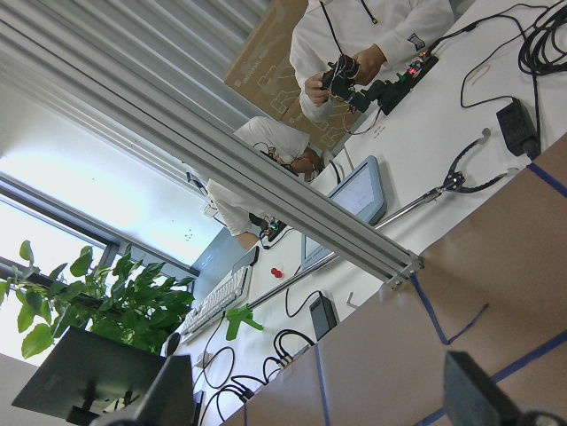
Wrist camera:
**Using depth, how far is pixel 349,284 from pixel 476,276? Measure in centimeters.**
approx. 37.6 centimeters

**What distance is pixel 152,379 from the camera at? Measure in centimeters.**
approx. 108.0 centimeters

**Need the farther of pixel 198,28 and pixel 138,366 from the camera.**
pixel 198,28

